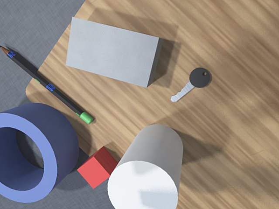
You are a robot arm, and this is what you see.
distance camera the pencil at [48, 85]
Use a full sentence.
In this image, the depth of the pencil at [48, 85] is roughly 0.262 meters.
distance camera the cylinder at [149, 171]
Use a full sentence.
In this image, the depth of the cylinder at [149, 171] is roughly 0.169 meters.
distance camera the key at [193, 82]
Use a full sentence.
In this image, the depth of the key at [193, 82] is roughly 0.227 meters.
